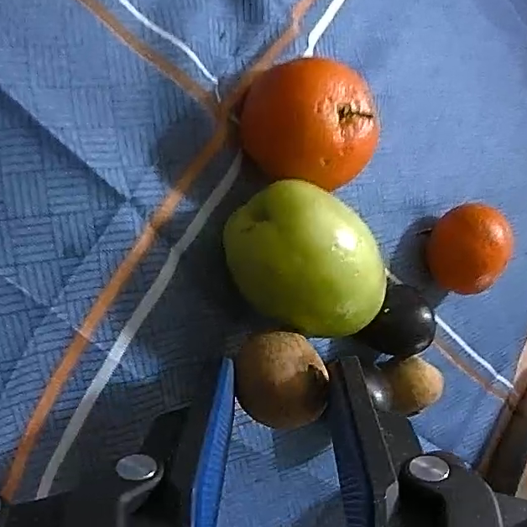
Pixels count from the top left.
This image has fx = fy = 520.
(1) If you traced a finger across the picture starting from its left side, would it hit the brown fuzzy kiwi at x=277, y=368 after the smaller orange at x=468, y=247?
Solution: No
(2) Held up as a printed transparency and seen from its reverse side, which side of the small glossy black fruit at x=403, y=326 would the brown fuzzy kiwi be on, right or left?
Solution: Right
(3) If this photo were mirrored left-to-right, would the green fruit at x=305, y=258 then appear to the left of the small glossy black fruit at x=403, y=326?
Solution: No
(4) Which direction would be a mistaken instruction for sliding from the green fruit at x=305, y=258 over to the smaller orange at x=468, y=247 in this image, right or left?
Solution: Left
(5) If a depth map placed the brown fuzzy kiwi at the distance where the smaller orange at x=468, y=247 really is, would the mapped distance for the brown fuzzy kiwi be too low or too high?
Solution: Too high
